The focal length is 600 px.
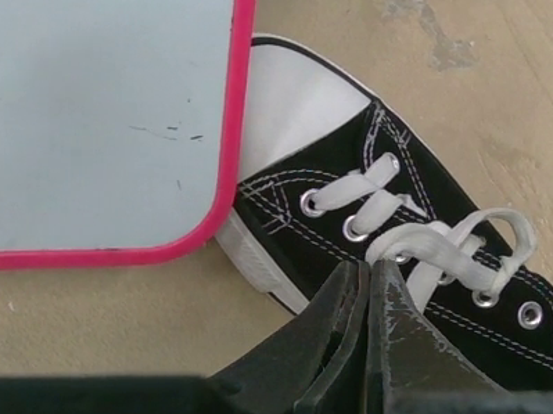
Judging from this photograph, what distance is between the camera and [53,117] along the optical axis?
168 millimetres

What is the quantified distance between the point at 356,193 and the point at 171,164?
2.38 inches

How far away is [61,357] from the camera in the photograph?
0.206 metres

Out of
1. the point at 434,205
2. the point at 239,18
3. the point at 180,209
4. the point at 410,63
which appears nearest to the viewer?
the point at 239,18

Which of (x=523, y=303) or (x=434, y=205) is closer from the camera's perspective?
(x=523, y=303)

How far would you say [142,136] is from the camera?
6.88 inches

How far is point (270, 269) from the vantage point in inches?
8.21

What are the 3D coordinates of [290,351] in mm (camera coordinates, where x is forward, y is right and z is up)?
(89, 2, -21)

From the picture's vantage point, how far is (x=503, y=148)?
28.5 cm

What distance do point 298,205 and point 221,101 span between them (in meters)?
0.048

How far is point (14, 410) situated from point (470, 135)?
275 mm

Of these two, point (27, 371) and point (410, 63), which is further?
point (410, 63)

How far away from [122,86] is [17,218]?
4.6 cm

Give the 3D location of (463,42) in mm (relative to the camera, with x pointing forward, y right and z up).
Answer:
(307, 101, 90)

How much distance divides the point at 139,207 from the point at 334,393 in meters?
0.123

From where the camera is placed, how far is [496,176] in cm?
27.8

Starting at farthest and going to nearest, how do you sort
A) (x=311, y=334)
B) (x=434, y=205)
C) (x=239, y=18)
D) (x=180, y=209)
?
1. (x=434, y=205)
2. (x=180, y=209)
3. (x=239, y=18)
4. (x=311, y=334)

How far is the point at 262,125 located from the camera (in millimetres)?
208

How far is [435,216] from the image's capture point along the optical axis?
22.7cm

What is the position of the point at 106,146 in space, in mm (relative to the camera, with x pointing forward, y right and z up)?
(174, -45, 17)

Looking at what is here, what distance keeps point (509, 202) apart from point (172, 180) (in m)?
0.168

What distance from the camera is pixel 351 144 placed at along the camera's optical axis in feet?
0.713

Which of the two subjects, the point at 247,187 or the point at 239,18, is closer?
the point at 239,18
